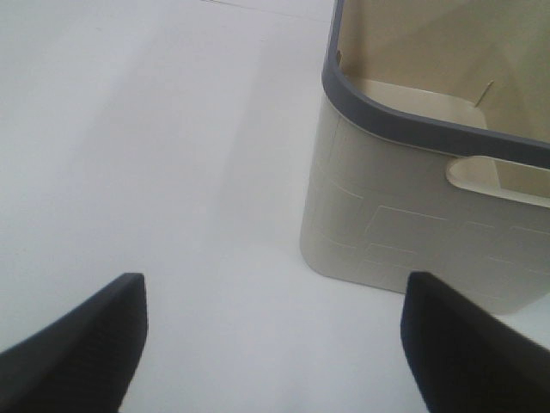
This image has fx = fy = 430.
| the beige bin at pixel (430,207) separation from fingertips | 19.3 cm |
